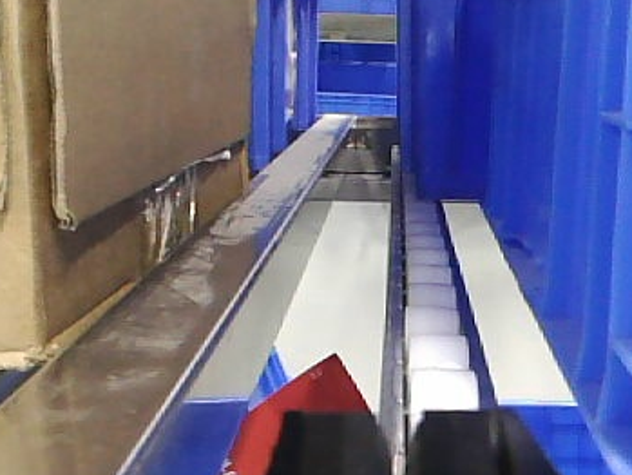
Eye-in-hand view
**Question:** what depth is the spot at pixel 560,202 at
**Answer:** Around 31cm.

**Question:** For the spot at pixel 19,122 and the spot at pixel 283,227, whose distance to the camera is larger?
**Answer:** The spot at pixel 283,227.

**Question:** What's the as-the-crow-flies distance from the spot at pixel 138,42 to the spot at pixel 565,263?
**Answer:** Around 19cm.

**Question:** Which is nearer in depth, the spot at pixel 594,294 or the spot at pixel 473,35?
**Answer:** The spot at pixel 594,294.

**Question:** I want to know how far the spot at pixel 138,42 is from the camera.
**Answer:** Around 36cm.

